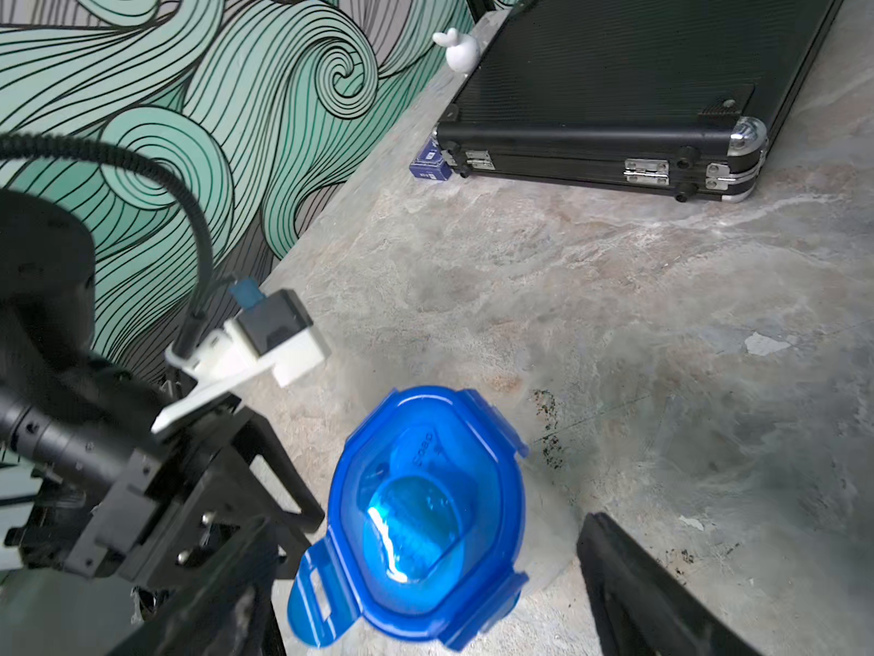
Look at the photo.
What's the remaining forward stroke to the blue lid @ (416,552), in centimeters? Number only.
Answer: 3
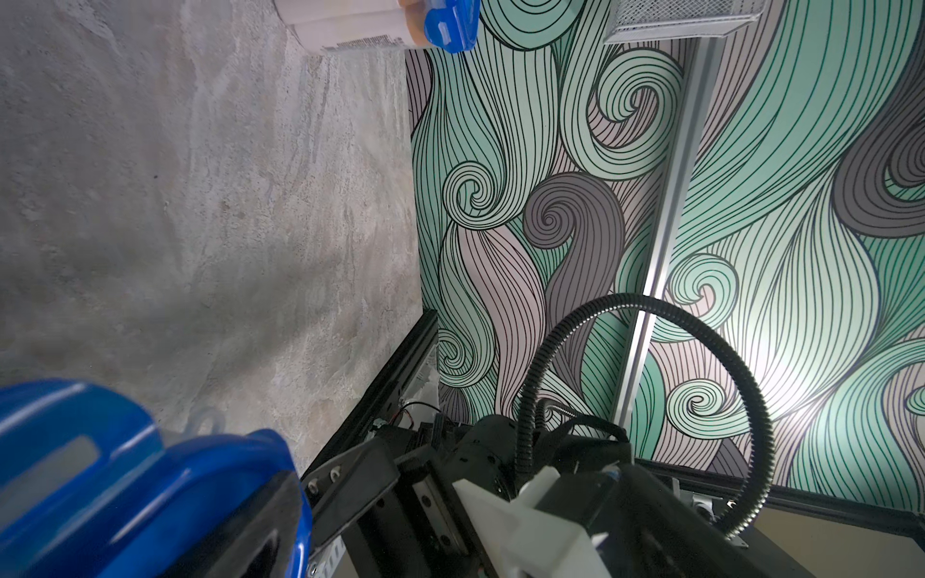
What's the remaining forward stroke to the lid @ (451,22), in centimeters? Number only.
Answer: 22
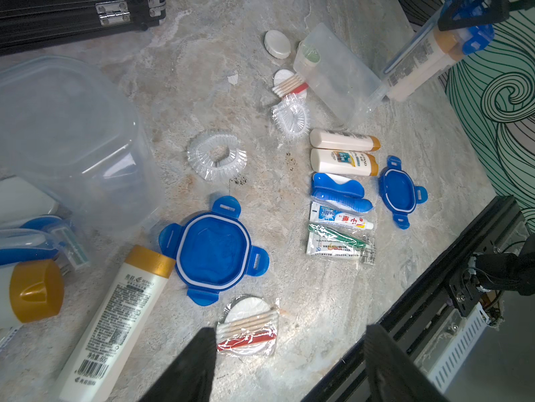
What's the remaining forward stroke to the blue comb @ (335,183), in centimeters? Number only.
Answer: 27
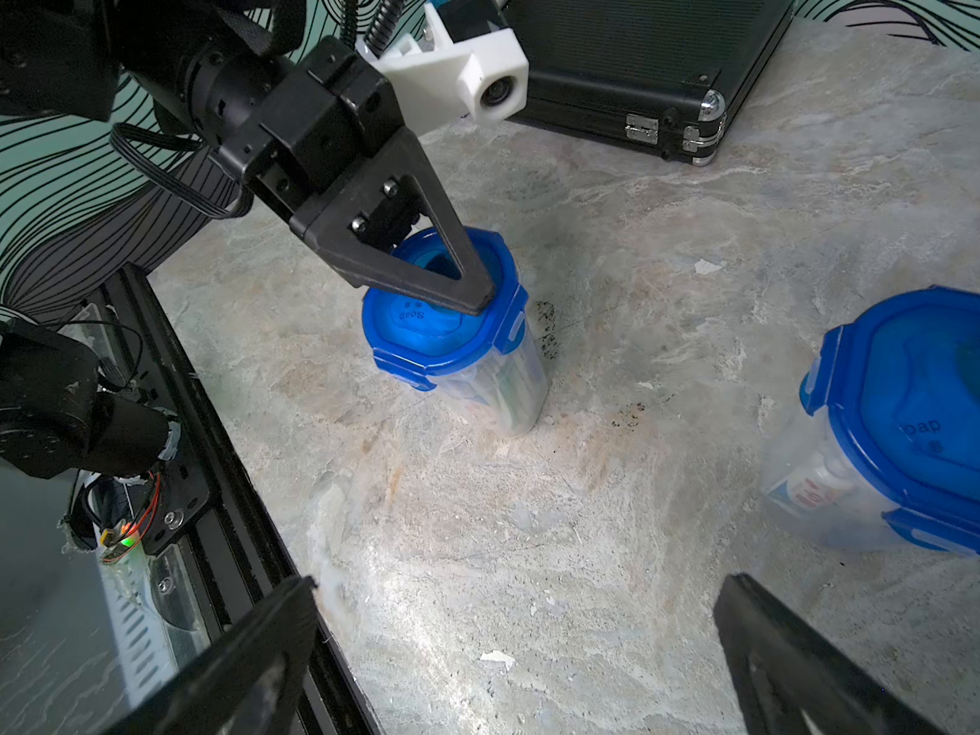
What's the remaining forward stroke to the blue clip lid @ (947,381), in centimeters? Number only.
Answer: 7
